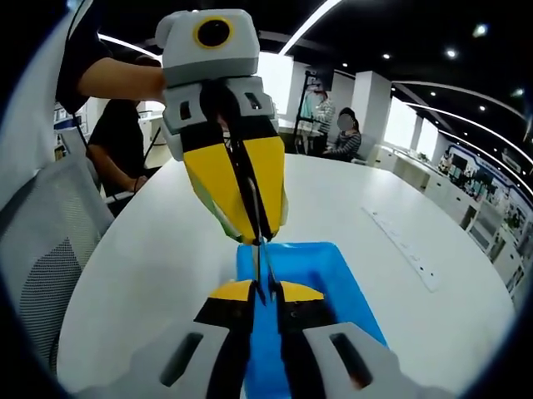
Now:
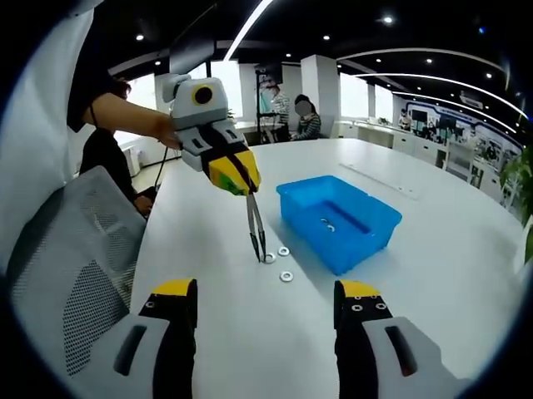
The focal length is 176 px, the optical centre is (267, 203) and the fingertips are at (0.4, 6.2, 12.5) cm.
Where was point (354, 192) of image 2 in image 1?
[347, 278]
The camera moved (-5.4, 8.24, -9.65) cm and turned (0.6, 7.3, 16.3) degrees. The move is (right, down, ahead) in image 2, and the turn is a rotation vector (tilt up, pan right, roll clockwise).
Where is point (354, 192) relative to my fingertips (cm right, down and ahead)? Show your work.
Same point in image 1: (347, 278)
Lens distortion: too large to triangulate
Depth by eye ≈ 26.7 cm
Right of the camera ≈ 14.4 cm
Down from the camera ≈ -1.8 cm
Offset = (right, down, depth) − fingertips = (14.4, -1.8, 26.7) − (0.4, 6.2, 12.5) = (14.0, -8.0, 14.2) cm
Between the fingers? no
